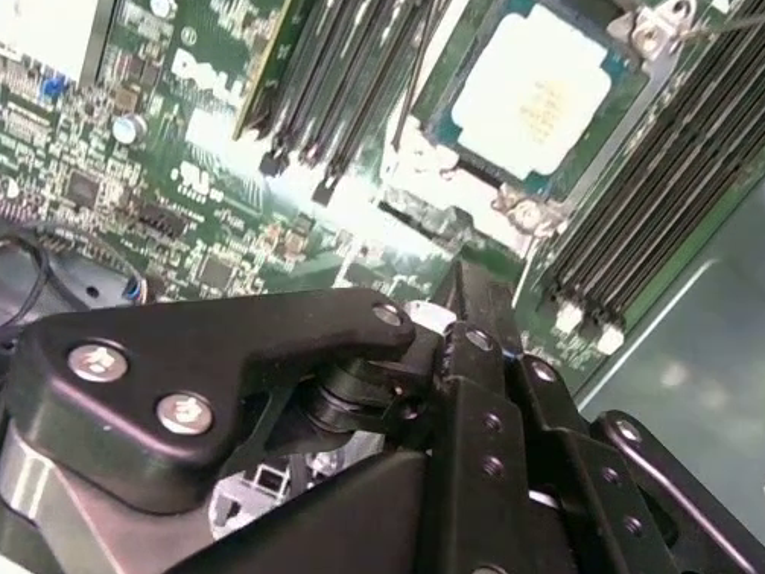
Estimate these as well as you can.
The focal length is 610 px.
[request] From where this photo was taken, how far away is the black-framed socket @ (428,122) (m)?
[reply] about 0.21 m
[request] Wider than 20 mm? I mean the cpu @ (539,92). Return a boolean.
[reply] true
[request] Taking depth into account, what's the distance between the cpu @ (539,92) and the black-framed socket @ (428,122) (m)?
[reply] about 0.04 m
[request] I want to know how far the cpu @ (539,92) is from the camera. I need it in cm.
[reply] about 20 cm
